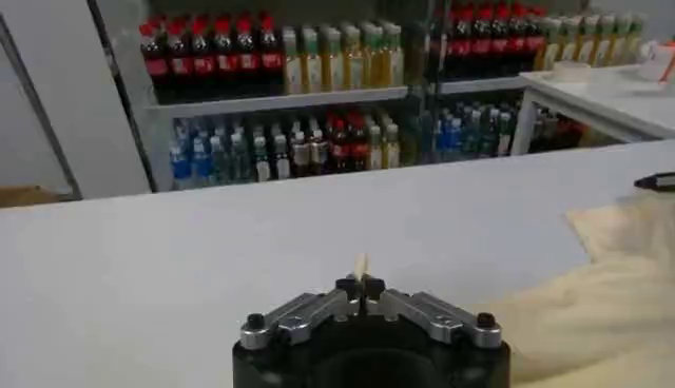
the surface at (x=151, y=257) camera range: 15 inches.
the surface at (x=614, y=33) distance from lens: 53 inches.
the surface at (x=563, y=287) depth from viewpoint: 13 inches.
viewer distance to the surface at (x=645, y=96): 35 inches.
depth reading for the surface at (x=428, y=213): 17 inches.
